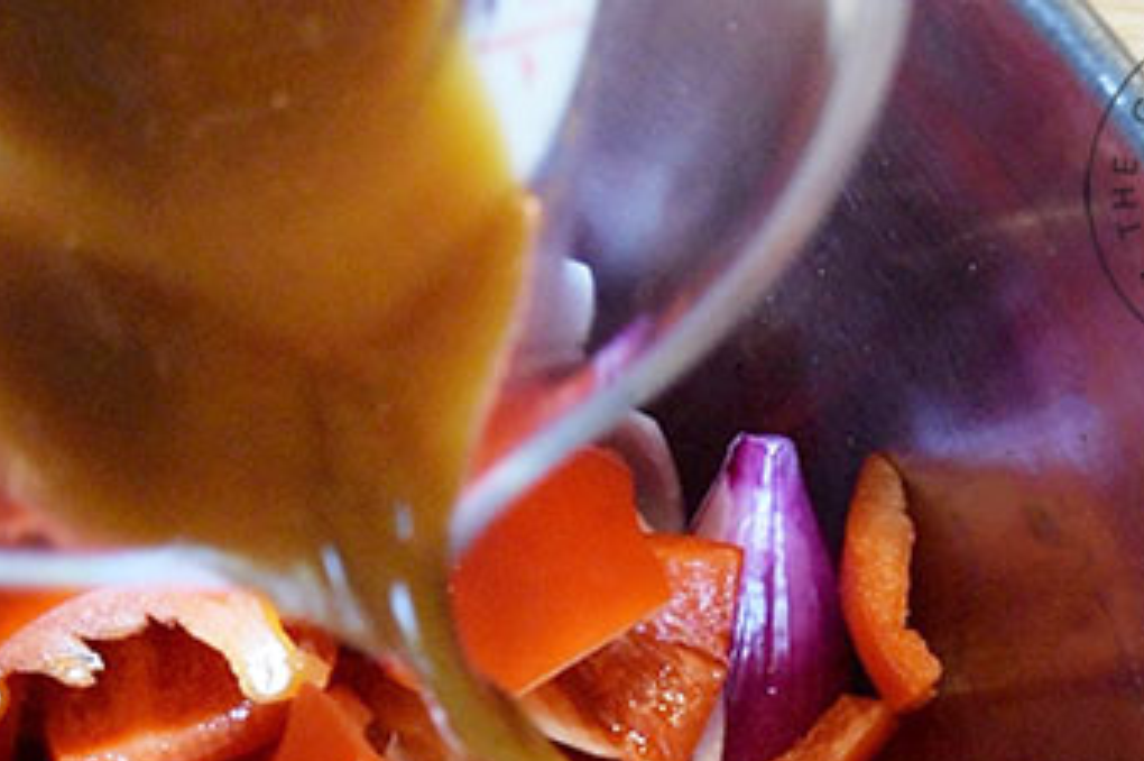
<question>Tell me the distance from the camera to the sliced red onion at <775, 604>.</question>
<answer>376mm</answer>
